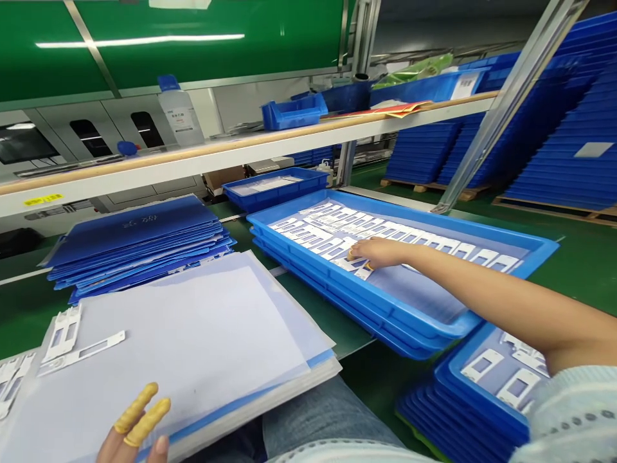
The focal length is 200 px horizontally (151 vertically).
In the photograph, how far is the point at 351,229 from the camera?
0.69m

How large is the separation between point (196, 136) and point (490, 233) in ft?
2.50

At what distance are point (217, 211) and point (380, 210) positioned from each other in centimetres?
118.4

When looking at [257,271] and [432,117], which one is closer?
[257,271]

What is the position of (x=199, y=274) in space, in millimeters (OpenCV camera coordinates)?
(-277, 148, 464)

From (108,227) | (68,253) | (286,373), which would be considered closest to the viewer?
(286,373)

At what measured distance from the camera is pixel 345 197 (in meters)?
0.79

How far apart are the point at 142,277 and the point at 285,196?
0.84 meters

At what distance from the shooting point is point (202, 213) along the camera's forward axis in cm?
64.5

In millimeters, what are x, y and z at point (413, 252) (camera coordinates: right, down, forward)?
(174, 50, 425)

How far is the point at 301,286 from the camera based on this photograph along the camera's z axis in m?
0.62

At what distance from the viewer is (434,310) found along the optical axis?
1.452ft

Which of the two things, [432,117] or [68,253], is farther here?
[432,117]

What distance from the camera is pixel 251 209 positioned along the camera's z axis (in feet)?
3.42

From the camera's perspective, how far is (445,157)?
2716 millimetres

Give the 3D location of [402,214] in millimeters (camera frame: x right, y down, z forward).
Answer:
(259, -67, 701)

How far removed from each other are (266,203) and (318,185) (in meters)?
0.36

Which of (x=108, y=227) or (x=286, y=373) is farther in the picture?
(x=108, y=227)

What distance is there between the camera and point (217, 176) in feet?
4.09

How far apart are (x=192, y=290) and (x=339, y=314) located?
37.4cm

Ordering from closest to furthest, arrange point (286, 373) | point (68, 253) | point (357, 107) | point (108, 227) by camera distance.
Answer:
point (286, 373) → point (68, 253) → point (108, 227) → point (357, 107)

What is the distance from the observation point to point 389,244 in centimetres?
46.0

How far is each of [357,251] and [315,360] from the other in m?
0.28
